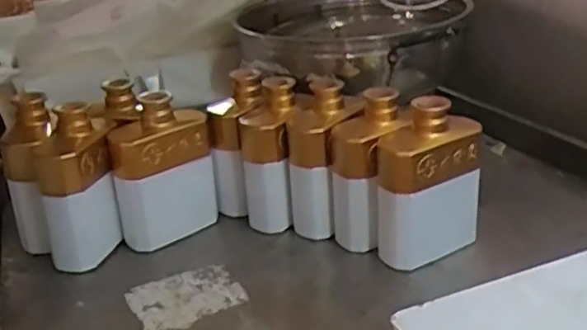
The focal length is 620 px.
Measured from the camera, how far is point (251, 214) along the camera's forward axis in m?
0.710

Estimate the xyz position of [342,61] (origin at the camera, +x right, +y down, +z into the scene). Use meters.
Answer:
(0.058, -0.123, 0.742)

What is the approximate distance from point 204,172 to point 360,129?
7.08 inches

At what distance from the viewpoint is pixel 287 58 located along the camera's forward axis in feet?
3.060

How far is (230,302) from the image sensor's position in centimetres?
60.4

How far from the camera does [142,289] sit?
0.633m

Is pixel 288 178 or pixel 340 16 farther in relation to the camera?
pixel 340 16

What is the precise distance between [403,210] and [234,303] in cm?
18.6

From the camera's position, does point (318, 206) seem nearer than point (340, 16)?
Yes

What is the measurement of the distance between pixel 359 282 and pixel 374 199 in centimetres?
8.5

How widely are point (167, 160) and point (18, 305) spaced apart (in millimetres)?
211

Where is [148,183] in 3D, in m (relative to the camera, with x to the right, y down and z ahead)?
(-0.155, 0.020, 0.667)

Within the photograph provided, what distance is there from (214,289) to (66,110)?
241 mm

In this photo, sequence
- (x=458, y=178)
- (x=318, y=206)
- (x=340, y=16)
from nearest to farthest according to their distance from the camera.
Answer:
1. (x=458, y=178)
2. (x=318, y=206)
3. (x=340, y=16)

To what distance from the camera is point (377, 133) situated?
62.6 cm

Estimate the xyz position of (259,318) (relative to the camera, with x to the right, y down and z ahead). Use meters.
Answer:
(-0.032, 0.145, 0.588)

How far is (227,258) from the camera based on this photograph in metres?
0.679

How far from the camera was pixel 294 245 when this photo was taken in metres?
0.688

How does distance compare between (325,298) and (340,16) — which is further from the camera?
(340,16)

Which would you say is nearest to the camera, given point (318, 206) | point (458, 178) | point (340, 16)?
point (458, 178)

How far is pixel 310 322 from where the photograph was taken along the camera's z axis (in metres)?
0.576

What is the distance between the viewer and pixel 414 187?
1.932 ft

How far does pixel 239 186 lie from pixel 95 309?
7.93 inches
